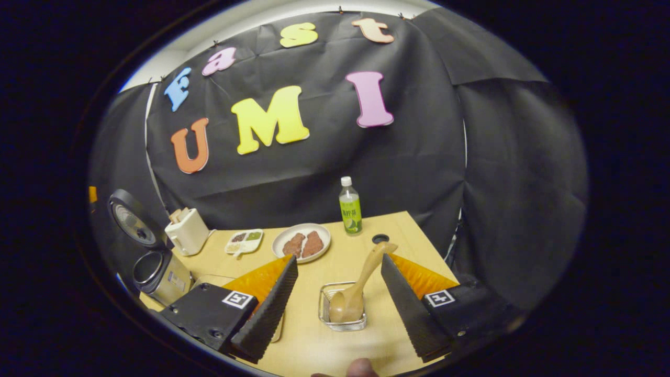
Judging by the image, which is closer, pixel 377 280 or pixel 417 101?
pixel 377 280

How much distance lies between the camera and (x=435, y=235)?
0.816m

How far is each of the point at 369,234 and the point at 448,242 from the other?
67.4 centimetres

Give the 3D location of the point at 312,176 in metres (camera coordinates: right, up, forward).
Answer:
(-0.103, 0.079, 0.732)

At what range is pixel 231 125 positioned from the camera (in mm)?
638

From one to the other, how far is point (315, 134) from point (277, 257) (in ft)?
1.862

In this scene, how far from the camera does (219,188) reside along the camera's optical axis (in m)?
0.714

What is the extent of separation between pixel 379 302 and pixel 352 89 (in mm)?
852

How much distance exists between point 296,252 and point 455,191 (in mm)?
806

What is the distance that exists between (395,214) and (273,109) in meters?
0.736

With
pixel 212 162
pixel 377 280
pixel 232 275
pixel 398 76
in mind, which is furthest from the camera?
pixel 212 162

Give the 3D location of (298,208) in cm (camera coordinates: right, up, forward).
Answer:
(-17.9, -8.8, 78.3)

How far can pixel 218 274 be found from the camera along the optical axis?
0.403m

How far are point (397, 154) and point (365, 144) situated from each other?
0.505 ft

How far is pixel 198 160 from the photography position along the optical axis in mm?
645

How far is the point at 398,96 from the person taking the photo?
0.608m

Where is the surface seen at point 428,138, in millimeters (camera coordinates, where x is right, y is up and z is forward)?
(431, 282, 655)

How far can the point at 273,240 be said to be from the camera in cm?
58.7

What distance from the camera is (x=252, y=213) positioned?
30.48 inches

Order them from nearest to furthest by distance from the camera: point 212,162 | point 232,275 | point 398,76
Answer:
point 232,275 → point 398,76 → point 212,162

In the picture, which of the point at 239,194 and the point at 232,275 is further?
the point at 239,194

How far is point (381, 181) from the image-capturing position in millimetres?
743

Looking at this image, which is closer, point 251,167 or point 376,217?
point 376,217
